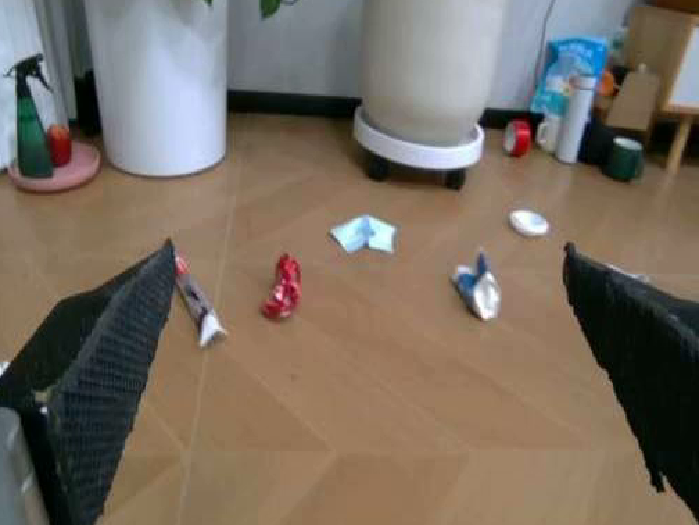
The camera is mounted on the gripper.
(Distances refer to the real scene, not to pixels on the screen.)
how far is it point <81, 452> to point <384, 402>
about 0.674 m
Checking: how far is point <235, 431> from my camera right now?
about 0.639 m
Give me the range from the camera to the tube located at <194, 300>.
about 0.789 m
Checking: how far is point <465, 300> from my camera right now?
about 0.938 m
